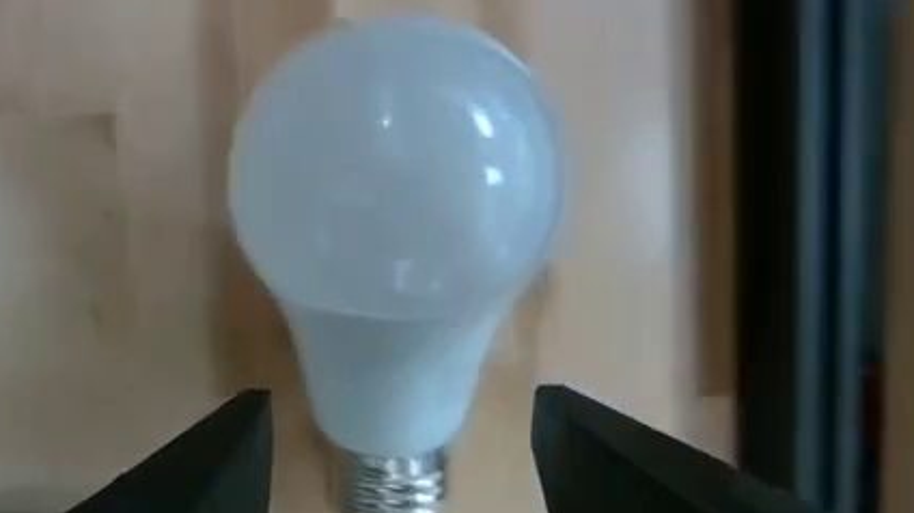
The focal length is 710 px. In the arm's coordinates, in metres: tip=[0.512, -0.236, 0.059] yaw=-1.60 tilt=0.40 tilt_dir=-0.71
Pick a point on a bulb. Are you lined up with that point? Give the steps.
Bulb: at (393, 160)
Spot straight below the gripper: (389, 397)
Error right in the image ≈ -0.002 m
Error up in the image ≈ 0.041 m
Image right, in the arm's axes = (cos(yaw), sin(yaw)) = (cos(-1.60), sin(-1.60)) = (-0.029, -1.000)
Image up, in the arm's axes = (-sin(yaw), cos(yaw)) = (1.000, -0.029)
Move = error right × image right + error up × image up = -0.002 × (-0.029, -1.000) + 0.041 × (1.000, -0.029) = (0.041, 0.001) m
Goal = tip + move = (0.512, -0.236) + (0.041, 0.001) = (0.553, -0.235) m
Distance to move = √(0.041² + 0.001²) = 0.041 m
Lined up (within 0.02 m)? 0.041 ≥ 0.02, so no
